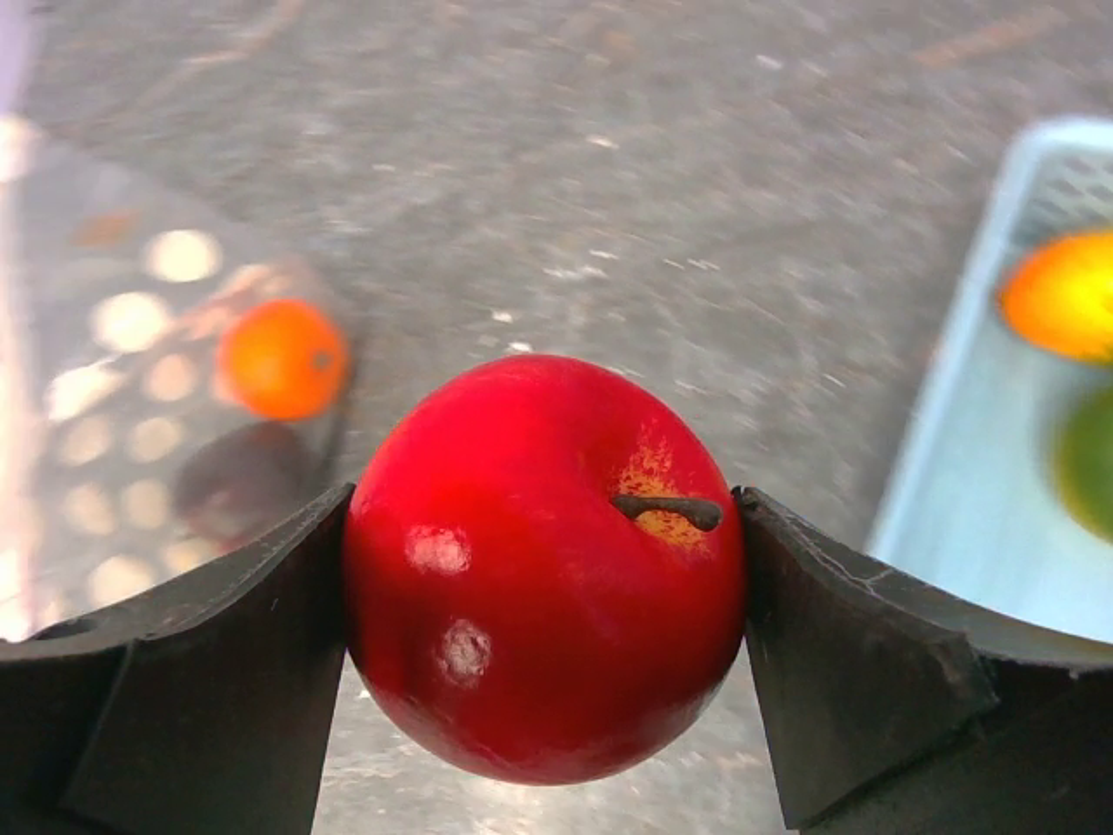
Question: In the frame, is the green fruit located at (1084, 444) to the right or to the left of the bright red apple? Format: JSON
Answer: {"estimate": "right"}

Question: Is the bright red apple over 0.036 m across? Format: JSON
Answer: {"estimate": true}

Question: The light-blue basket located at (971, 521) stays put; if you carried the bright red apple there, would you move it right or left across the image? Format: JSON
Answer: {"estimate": "right"}

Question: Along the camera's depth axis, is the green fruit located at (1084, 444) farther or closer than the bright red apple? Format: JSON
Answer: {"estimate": "farther"}

